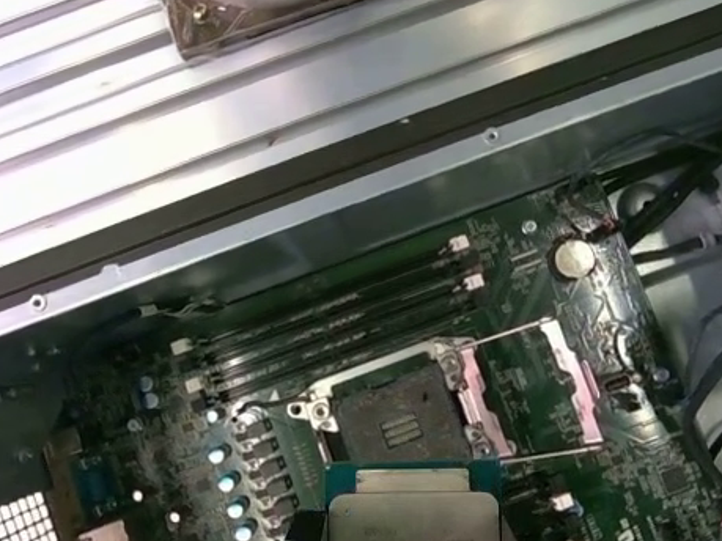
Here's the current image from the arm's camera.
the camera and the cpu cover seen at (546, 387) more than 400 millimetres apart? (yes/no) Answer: No
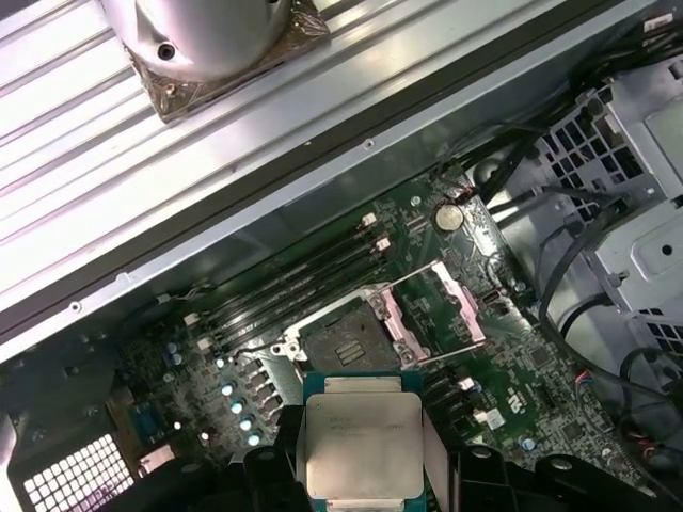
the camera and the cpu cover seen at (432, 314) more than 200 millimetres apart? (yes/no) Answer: Yes
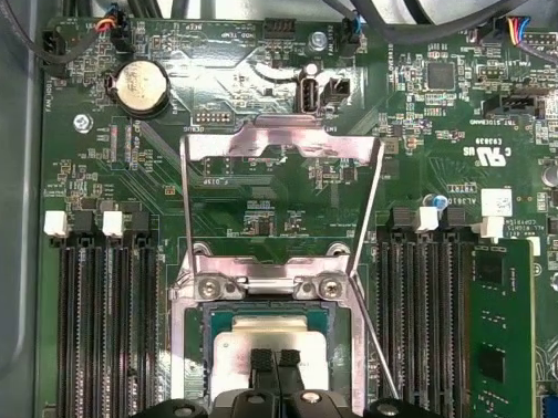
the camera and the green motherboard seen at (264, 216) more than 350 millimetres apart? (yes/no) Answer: No
